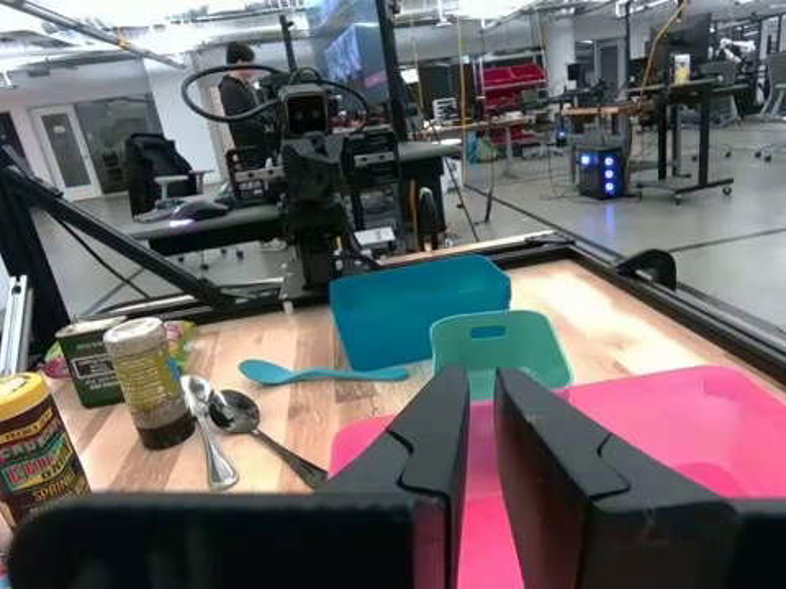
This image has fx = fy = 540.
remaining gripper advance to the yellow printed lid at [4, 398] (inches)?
7.5
